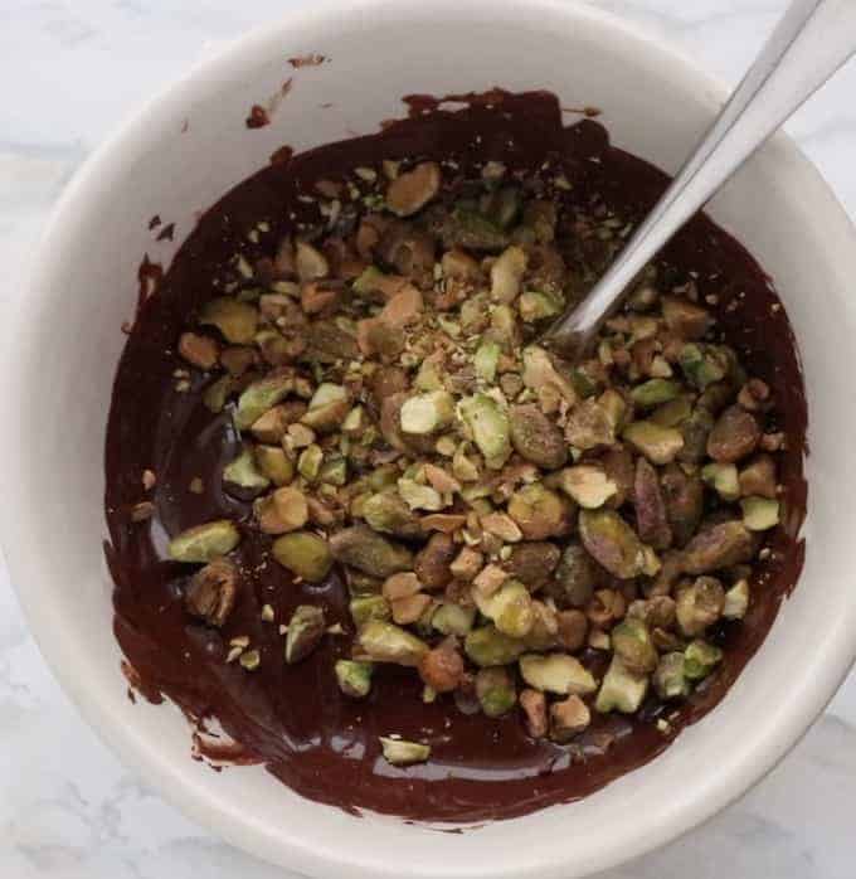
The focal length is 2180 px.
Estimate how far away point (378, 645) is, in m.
0.400
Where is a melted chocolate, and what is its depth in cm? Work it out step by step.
Position in the image: (202, 443)
Endpoints: (267, 766), (584, 121)
Apparent size = √((584 - 267)² + (766 - 121)²) = 719 px
Physical size ≈ 13.3 cm
Depth = focal length · physical size / apparent size = 2180 · 13.3 / 719 = 40.3 cm
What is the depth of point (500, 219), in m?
0.411
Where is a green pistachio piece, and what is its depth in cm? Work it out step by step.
Position in the image: (370, 552)
Endpoints: (330, 539), (412, 566)
Apparent size = √((412 - 330)² + (566 - 539)²) = 86 px
Physical size ≈ 1.6 cm
Depth = focal length · physical size / apparent size = 2180 · 1.6 / 86 = 40.6 cm
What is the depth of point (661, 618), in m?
0.401
